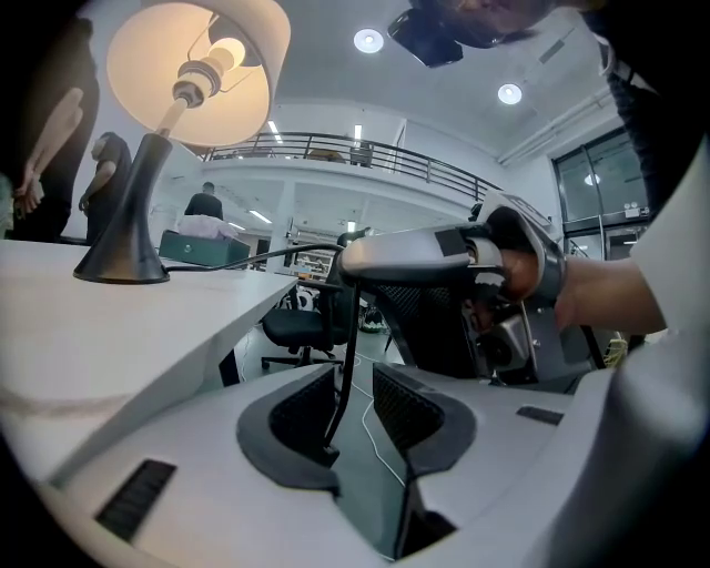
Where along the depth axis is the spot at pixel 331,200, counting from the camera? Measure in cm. I'd estimate 358.9 centimeters.
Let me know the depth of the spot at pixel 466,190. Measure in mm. Around 3166 millimeters.
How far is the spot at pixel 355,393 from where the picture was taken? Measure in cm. I'd estimate 104.6 centimeters.
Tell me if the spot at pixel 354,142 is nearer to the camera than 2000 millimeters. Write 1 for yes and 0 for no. 0
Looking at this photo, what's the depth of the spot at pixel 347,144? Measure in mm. Its depth is about 3121 millimeters.
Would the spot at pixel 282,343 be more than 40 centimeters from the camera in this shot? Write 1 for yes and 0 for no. 1
